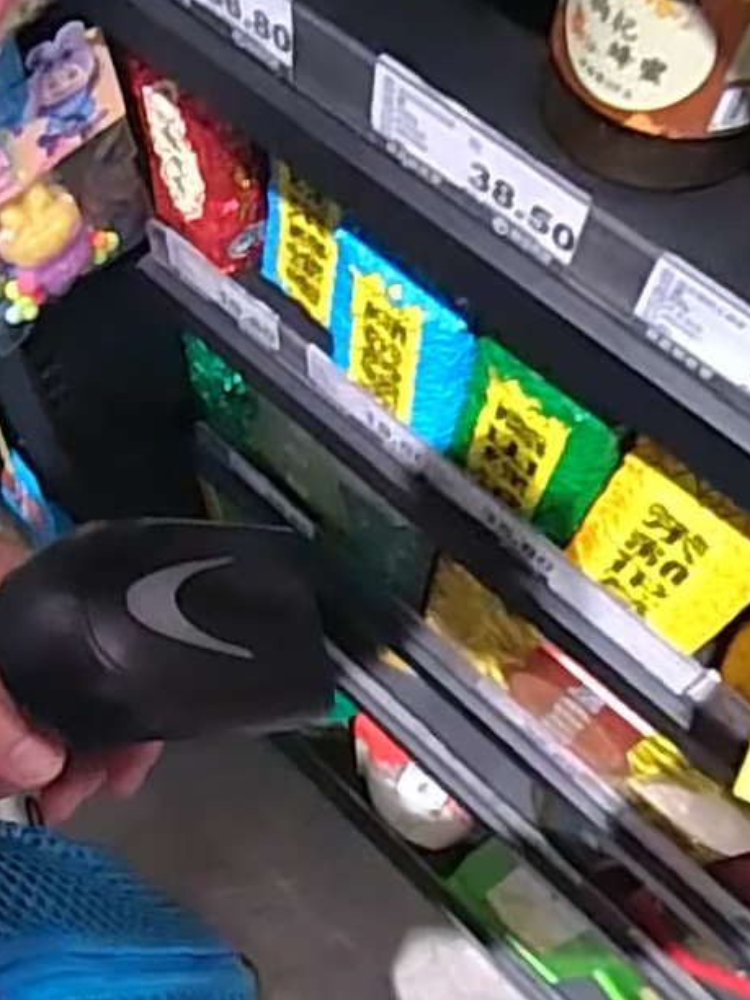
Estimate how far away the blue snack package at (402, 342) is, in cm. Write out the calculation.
Edge pixels: (344, 229), (443, 454)
Actual size ≈ 12.0 cm
Apparent size = √((443 - 344)² + (454 - 229)²) = 246 px
Focal length ≈ 1110 px
Distance from the camera = focal length × actual size / apparent size = 1110 × 12.0 / 246 = 54.1 cm
